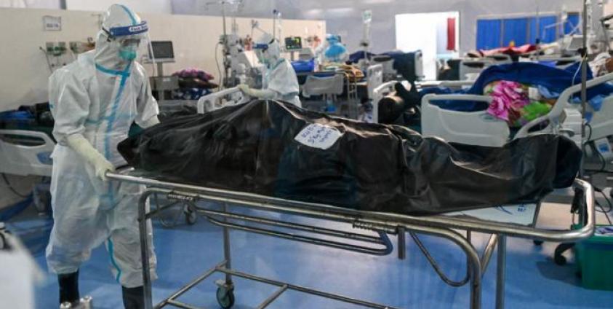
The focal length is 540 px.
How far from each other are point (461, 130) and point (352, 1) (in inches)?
327

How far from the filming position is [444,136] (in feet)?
11.4

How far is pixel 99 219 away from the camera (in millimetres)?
2574

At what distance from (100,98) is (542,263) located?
2.63m

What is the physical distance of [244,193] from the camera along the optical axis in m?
1.76

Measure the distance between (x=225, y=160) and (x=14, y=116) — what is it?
2929 mm

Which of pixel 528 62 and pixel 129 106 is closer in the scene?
pixel 129 106

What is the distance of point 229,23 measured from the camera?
785 cm

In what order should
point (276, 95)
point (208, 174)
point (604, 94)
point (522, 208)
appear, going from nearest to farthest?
point (522, 208), point (208, 174), point (604, 94), point (276, 95)

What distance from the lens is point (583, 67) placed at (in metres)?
2.43

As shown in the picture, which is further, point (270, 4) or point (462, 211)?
point (270, 4)

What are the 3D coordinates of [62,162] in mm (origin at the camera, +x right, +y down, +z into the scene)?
(-1109, 38, 2469)

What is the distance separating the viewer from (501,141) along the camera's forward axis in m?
3.23

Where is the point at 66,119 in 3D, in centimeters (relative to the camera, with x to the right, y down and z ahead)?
(-104, -15, 235)

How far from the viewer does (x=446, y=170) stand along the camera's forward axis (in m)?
1.62

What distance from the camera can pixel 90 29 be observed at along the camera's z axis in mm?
5203

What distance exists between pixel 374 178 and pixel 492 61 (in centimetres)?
524

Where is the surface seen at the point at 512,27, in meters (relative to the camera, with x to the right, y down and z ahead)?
(3.69, -2.28, 9.73)

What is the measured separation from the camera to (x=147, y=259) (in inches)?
85.4

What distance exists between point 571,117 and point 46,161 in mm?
3306

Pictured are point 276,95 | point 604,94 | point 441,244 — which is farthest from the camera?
point 276,95

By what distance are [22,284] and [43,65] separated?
4.47m

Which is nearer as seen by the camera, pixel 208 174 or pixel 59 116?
pixel 208 174
